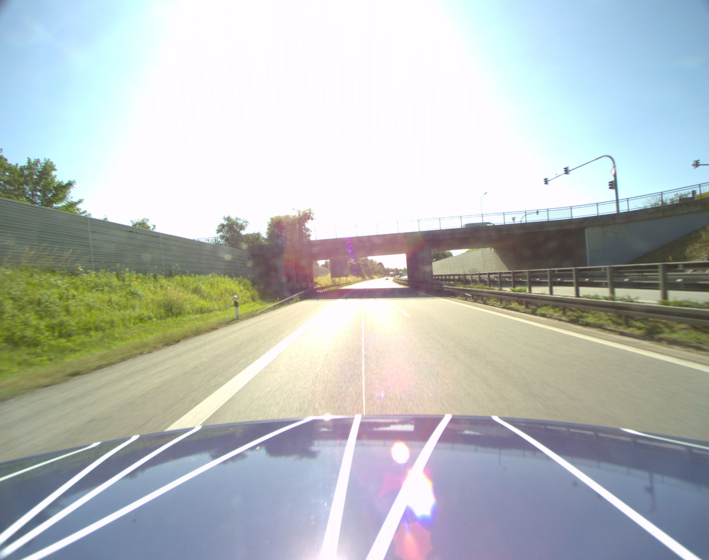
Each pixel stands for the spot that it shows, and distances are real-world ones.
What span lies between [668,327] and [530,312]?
5.01 meters

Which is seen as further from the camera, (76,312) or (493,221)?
(493,221)

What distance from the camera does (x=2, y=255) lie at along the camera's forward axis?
920 cm

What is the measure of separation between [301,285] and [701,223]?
39755 mm

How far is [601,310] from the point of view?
6667mm

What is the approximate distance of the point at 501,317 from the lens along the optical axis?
10.3 metres

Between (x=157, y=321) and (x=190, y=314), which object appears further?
(x=190, y=314)

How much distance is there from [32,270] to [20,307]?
2.76 m

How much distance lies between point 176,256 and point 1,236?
8.04m

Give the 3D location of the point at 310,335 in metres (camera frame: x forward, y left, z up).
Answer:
(8.00, 1.31, -1.66)

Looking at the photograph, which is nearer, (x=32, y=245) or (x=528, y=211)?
(x=32, y=245)

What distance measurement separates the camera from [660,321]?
5.35m

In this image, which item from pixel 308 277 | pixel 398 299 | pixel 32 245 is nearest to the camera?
pixel 32 245

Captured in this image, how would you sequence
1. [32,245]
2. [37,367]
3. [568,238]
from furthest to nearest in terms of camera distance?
1. [568,238]
2. [32,245]
3. [37,367]

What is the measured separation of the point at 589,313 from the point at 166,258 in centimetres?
2016

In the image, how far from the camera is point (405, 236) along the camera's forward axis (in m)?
26.9

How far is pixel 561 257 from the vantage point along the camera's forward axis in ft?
96.8

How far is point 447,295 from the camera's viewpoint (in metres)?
20.4

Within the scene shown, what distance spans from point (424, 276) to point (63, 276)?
2972cm

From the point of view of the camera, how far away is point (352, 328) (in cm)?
876

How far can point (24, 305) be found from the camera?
7.98 metres

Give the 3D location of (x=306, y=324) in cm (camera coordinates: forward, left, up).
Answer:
(998, 177, -165)

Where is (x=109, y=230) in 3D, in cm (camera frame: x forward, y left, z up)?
(1300, 1175, 235)
